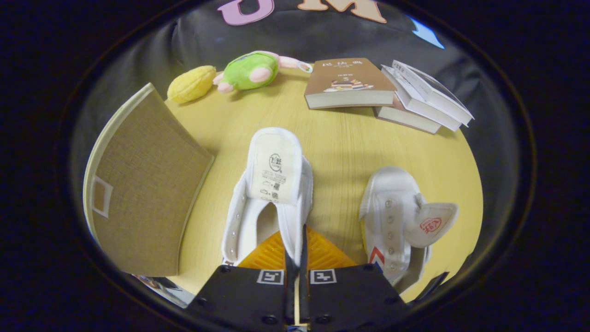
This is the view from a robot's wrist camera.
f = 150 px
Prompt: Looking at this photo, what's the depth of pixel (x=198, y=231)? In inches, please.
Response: Somewhere near 6.5 in.

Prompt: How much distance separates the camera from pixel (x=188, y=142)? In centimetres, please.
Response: 15.8 cm, roughly.

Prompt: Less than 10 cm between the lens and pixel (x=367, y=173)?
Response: Nope.

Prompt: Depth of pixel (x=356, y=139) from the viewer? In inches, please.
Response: About 9.6 in.

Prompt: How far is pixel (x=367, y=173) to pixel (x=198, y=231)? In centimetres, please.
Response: The distance is about 26.8 cm.

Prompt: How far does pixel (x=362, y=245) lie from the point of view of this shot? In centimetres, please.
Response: Its depth is about 16.2 cm.

